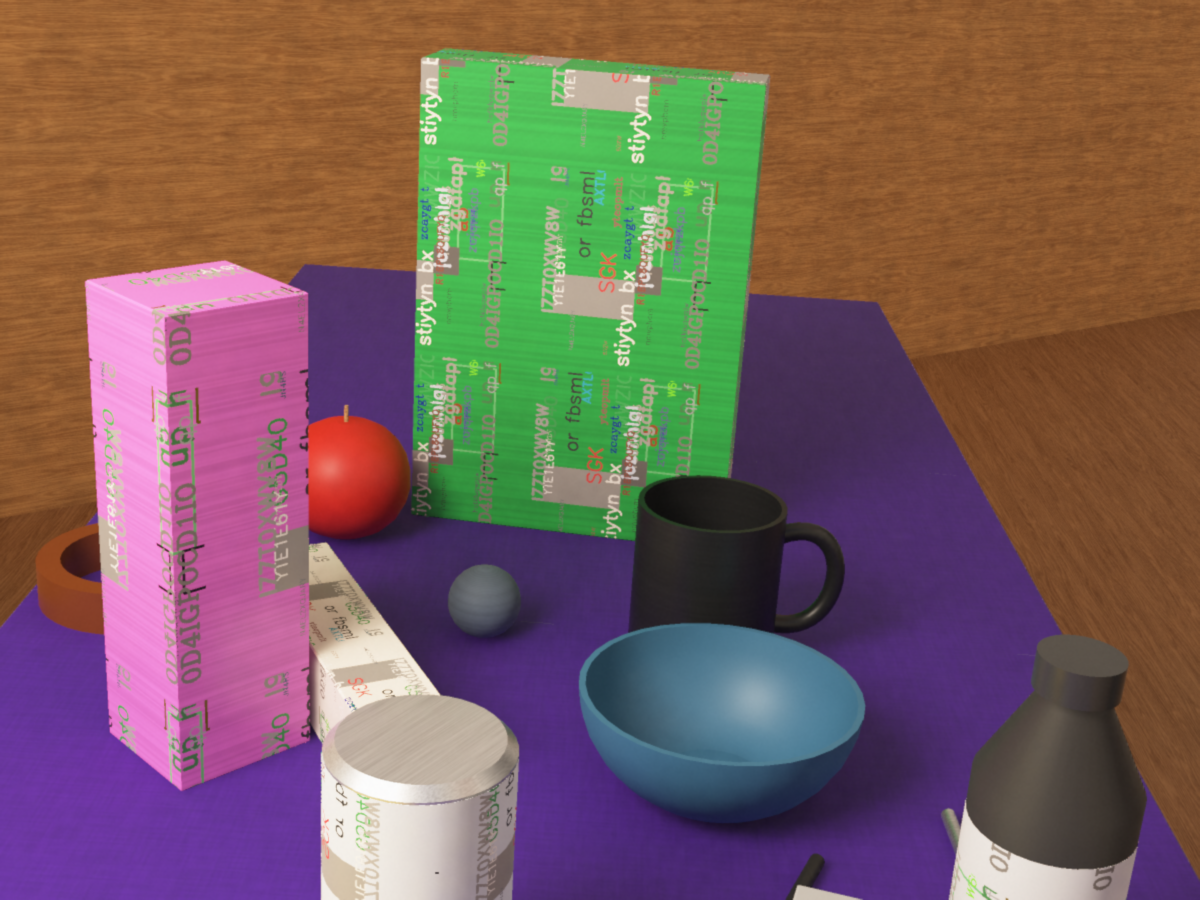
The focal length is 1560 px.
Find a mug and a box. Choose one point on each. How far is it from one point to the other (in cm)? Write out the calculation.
Mug: pixel (720, 560), depth ≈ 78.3 cm
Box: pixel (578, 283), depth ≈ 93.8 cm
Gap in the image plane ≈ 17.2 cm
Depth gap = 93.8 − 78.3 = 15.5 cm
Distance = √(gap in the image plane² + depth gap²) = √(17.2² + 15.5²) = 23.2 cm
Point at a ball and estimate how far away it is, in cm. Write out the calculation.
Pixel: (484, 601)
Edges: (448, 601), (520, 601)
Size in the image = 520 − 448 = 72 px
True size ≈ 3.9 cm
Depth = focal length × true size ÷ size in the image = 1560 × 3.9 ÷ 72 = 84.5 cm
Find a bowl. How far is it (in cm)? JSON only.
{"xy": [719, 718], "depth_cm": 76.7}
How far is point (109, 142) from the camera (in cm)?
290.6
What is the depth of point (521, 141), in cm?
91.4
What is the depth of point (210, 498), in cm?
66.3
